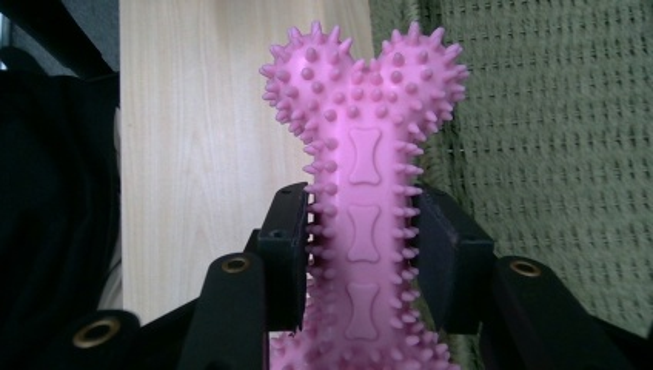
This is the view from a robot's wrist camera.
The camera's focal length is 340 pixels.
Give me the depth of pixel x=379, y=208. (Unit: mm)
about 75 mm
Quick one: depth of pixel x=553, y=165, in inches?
about 11 in
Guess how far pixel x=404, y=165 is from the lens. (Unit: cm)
about 8 cm
